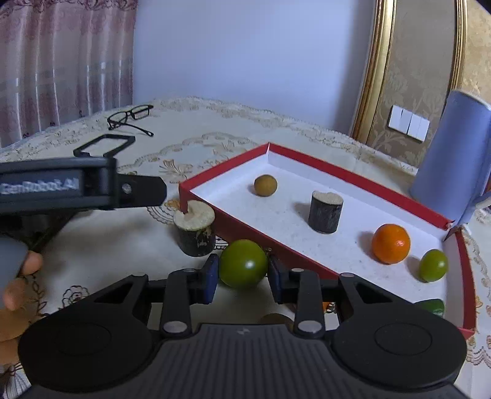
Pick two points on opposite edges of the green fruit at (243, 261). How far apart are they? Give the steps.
Physical size ~ 3.0 cm
Edges: (241, 289), (245, 239)
Size in the image = sqrt((245 - 241)**2 + (289 - 239)**2) = 50 px
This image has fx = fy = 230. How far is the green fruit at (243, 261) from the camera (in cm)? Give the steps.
Distance = focal length * physical size / size in the image = 230 * 3.0 / 50 = 13.8 cm
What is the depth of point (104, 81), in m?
0.974
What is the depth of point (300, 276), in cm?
9.0
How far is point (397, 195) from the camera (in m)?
0.261
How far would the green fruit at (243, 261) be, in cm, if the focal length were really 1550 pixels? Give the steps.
Distance = focal length * physical size / size in the image = 1550 * 3.0 / 50 = 93.0 cm
